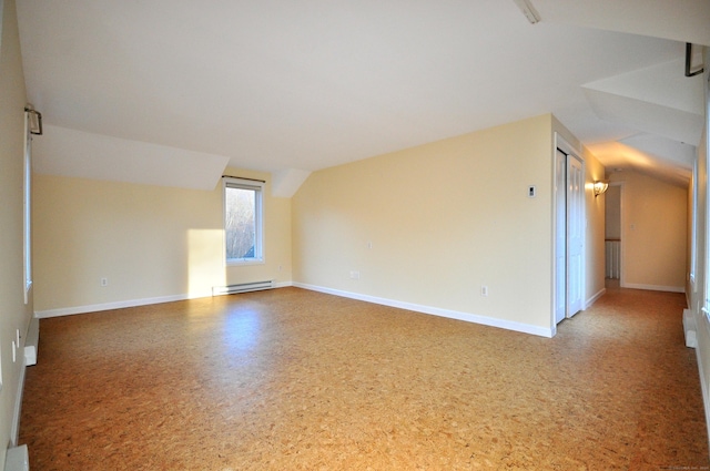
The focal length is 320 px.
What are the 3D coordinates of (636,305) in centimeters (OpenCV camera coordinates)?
(431, 107, 496)

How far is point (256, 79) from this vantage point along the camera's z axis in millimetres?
2682

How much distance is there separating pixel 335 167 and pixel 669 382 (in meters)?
5.10

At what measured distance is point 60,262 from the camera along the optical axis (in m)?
4.50

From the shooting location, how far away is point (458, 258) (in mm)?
4223

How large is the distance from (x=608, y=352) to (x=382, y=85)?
321 centimetres

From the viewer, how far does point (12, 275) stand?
2.03 meters

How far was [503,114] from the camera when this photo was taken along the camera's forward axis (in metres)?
3.45

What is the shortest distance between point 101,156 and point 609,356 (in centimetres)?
637

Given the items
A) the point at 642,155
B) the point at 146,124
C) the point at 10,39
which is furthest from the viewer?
the point at 642,155

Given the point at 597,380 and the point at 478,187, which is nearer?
the point at 597,380

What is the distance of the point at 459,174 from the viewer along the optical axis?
166 inches

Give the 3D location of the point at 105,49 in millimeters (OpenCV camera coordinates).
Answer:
(-1727, -1292, 2244)

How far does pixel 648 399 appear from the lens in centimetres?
217

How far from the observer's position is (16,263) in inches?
87.4

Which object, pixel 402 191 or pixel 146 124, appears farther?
pixel 402 191

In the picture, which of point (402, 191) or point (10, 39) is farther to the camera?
point (402, 191)

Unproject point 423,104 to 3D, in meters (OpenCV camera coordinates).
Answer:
(0.67, -1.29, 3.19)

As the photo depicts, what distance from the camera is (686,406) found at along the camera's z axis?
6.82 feet

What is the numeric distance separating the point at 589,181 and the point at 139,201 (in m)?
7.08

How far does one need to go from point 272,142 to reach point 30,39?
2.60 m

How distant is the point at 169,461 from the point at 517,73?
340cm

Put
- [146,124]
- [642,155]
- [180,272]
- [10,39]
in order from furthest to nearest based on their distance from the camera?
1. [180,272]
2. [642,155]
3. [146,124]
4. [10,39]
